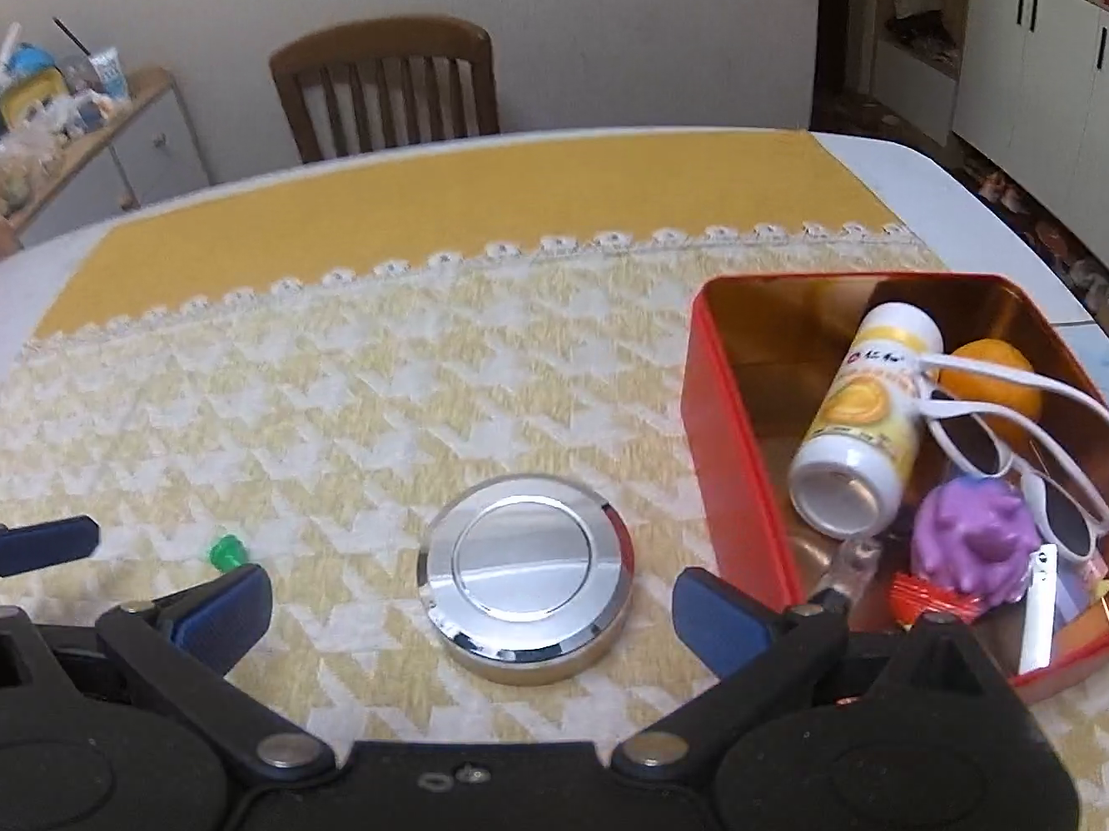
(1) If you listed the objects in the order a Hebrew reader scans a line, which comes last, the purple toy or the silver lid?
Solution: the silver lid
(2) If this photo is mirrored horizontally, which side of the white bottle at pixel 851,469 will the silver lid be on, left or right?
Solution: right
